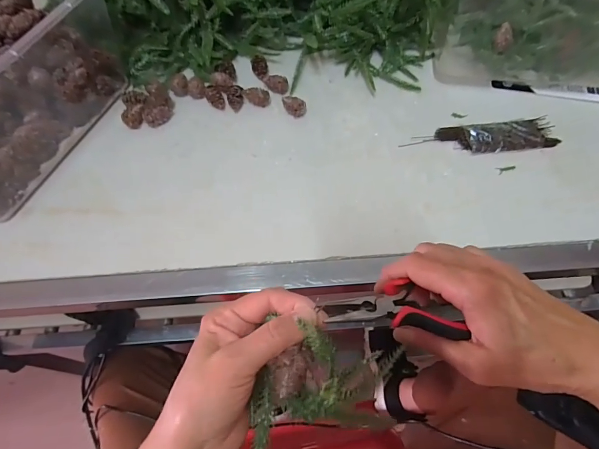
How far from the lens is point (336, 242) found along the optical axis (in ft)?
1.35

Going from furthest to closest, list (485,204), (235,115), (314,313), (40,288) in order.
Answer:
(235,115) → (485,204) → (40,288) → (314,313)

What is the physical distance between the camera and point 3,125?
0.45m

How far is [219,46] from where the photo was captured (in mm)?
508

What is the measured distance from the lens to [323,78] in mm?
522

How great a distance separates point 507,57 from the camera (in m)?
0.49

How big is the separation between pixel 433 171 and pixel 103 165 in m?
0.40

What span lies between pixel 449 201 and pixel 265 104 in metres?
0.27

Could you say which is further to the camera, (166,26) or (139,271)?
(166,26)

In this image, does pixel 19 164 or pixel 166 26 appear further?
pixel 166 26

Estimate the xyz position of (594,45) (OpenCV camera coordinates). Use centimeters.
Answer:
(37.8, -23.0, 47.4)

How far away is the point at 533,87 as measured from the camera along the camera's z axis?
0.51 meters

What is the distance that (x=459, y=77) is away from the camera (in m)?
0.52

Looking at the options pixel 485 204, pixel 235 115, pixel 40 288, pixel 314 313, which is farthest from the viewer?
pixel 235 115

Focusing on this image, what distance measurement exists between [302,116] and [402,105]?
0.14m

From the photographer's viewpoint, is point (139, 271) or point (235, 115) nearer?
point (139, 271)

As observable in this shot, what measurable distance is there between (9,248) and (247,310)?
32.5cm

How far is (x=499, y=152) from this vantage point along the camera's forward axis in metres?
0.46

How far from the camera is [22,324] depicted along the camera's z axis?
58.9 centimetres

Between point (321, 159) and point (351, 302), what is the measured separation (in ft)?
0.85

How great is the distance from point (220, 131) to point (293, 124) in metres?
0.10

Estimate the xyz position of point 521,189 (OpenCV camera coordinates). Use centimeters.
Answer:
(26.7, -4.2, 44.5)

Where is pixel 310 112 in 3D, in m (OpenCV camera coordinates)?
(0.014, -0.150, 0.496)
